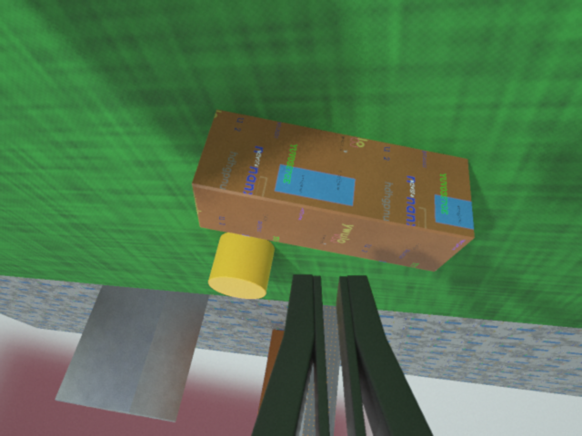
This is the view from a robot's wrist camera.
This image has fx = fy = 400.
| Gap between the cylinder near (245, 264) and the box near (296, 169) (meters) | 0.07 |
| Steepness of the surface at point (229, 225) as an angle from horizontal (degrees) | 0 |
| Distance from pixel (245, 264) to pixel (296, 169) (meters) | 0.11 |
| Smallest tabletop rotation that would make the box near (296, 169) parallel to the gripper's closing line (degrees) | 7 |
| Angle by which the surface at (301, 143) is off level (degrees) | 90 |
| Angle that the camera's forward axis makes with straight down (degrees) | 60 |
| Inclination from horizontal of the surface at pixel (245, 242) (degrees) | 90 |
